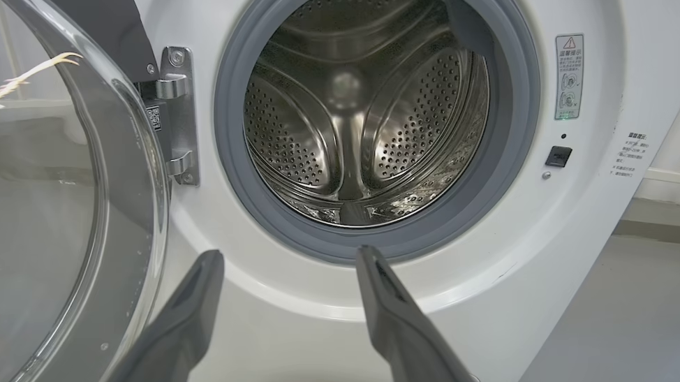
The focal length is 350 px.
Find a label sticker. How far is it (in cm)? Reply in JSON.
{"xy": [568, 42], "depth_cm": 29.5}
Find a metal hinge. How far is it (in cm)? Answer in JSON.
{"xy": [168, 94], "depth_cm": 30.3}
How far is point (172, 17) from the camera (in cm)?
29.3
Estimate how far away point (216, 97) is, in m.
0.325
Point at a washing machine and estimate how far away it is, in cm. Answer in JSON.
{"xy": [301, 106], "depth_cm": 63.0}
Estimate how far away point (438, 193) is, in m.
0.429
